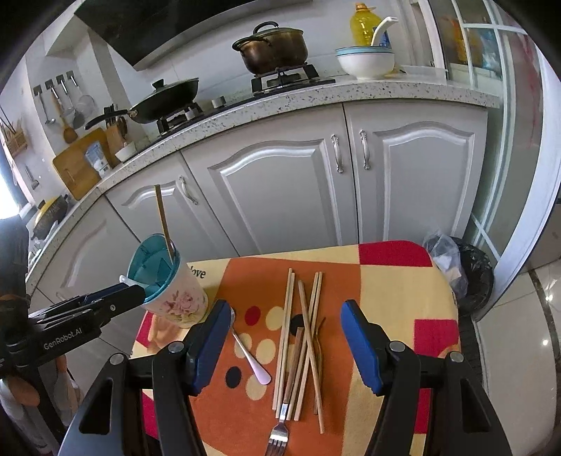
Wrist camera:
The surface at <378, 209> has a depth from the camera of 0.61 metres.
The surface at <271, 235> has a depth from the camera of 0.73 metres.
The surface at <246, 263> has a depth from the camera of 0.43 metres.
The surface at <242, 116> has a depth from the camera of 0.42 metres.
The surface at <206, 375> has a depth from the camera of 0.08 metres.
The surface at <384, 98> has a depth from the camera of 0.36 metres.
